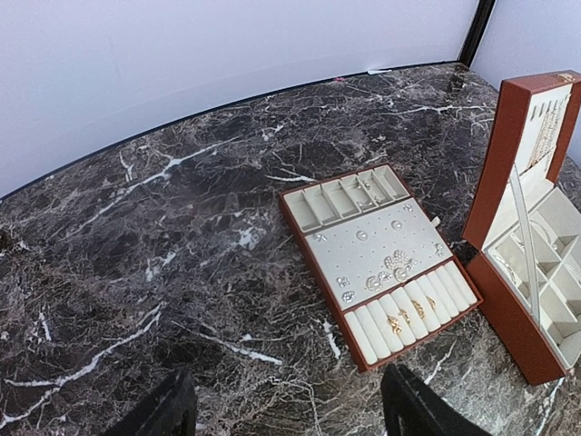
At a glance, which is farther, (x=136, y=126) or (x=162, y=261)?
(x=136, y=126)

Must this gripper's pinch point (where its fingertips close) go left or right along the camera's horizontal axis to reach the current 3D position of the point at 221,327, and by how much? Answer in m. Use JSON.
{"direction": "left", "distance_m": 0.063}

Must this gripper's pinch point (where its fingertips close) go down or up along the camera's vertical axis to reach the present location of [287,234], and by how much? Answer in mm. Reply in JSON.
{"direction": "up", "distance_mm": 36}

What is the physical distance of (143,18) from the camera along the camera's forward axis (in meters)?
0.334

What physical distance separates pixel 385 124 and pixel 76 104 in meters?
0.484

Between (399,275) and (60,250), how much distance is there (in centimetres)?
40.5

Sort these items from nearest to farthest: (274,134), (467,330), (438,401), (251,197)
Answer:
1. (438,401)
2. (467,330)
3. (251,197)
4. (274,134)

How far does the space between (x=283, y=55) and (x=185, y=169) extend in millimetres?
267

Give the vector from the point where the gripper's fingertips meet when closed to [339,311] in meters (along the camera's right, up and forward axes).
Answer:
(0.051, -0.032, 0.188)

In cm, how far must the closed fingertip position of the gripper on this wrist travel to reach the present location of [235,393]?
19.8

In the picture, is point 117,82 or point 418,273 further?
point 117,82

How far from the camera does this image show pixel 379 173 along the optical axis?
14.98 inches

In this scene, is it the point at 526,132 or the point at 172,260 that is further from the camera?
the point at 172,260

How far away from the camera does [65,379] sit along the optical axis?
0.242m

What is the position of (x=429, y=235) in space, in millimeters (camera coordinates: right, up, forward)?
(167, -19, 328)

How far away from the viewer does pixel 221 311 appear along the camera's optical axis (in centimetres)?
29.9

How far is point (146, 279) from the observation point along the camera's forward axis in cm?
31.4

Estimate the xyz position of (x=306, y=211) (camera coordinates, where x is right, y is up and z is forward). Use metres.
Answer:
(0.026, 0.009, 0.344)

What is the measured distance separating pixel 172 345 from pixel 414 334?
0.768 ft

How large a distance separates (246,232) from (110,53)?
12.49 inches

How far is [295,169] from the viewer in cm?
40.9

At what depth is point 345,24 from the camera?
488mm

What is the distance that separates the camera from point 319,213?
0.342 metres

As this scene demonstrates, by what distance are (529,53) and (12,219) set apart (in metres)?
1.122

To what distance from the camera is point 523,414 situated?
0.737 feet

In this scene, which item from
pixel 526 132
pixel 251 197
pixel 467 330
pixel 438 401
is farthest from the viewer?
pixel 251 197

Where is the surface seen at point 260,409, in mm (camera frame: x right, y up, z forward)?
(-21, -172, 246)
